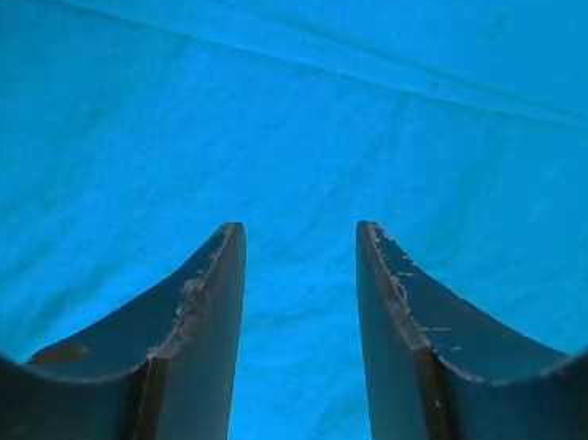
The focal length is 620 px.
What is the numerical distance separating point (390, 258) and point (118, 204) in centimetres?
15.0

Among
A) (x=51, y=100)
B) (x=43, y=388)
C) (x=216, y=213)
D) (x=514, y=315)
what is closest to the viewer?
(x=43, y=388)

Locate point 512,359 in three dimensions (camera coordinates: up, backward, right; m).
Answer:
(-0.016, -0.071, 0.025)

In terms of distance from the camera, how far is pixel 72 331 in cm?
25.0

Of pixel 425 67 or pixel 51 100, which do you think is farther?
pixel 425 67

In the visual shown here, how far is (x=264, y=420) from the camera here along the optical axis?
31.9cm

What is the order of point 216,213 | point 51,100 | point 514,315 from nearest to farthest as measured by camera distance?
point 51,100
point 216,213
point 514,315

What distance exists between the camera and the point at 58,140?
22.2cm

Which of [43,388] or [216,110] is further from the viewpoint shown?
[216,110]

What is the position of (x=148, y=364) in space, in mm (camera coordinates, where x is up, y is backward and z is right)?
(-16, -70, -16)

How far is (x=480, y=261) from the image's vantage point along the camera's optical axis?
1.203 feet

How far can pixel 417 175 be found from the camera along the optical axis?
0.317 metres

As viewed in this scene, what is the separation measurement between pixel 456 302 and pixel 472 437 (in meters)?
0.043

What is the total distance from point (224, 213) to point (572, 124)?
0.229 meters

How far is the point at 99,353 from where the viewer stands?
2.96 inches

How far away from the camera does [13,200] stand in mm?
221

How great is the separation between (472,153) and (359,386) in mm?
141

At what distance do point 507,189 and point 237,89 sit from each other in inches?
7.32

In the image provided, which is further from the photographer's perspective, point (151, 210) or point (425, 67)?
point (425, 67)

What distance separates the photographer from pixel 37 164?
0.221 metres

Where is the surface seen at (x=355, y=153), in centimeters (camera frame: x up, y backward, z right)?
(3.2, -29.2, 2.9)

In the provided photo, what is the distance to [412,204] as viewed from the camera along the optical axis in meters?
0.323

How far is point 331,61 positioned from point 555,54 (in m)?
0.152
